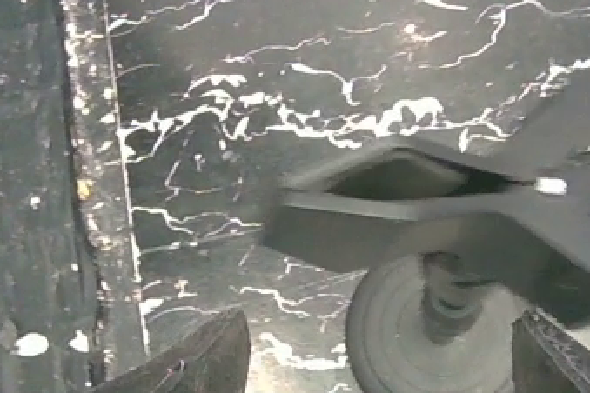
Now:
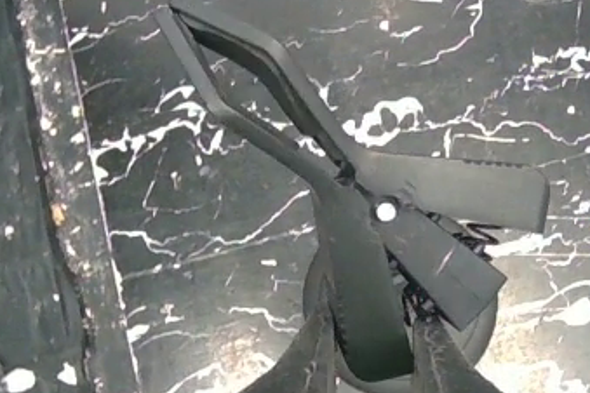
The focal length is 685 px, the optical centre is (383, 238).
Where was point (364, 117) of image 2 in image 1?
[384, 113]
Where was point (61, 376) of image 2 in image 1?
[73, 343]
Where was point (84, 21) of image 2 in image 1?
[124, 9]
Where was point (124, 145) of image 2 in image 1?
[152, 126]
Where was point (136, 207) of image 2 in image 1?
[159, 186]
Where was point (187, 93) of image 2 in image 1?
[216, 80]
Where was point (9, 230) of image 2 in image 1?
[35, 200]
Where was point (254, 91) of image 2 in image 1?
[281, 82]
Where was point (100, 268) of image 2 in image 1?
[119, 243]
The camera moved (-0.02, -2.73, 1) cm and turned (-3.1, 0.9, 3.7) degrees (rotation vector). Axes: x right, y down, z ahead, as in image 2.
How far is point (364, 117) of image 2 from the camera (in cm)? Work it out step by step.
In image 1: (384, 113)
Lens distortion: small
Without the rotation = (384, 113) rotated by (3.1, -0.9, -3.7) degrees = (364, 75)
Parallax in y = 75 - 117 = -42 px
Pixels from centre = 75 - 238 = -163 px
Depth = (focal length × move down - pixels from centre × move ahead) / parallax = (685 × (-2.73) - (-163) × 1) / (-42) = (-1870.05 - (-163)) / (-42) = -1707.05 / (-42) = 40.6 cm
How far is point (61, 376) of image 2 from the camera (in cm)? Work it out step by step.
In image 1: (73, 343)
Lens distortion: small
Without the rotation = (73, 343) rotated by (3.1, -0.9, -3.7) degrees = (69, 326)
Parallax in y = 326 - 376 = -50 px
Pixels from centre = 326 - 238 = 88 px
Depth = (focal length × move down - pixels from centre × move ahead) / parallax = (685 × (-2.73) - 88 × 1) / (-50) = (-1870.05 - 88) / (-50) = -1958.05 / (-50) = 39.2 cm
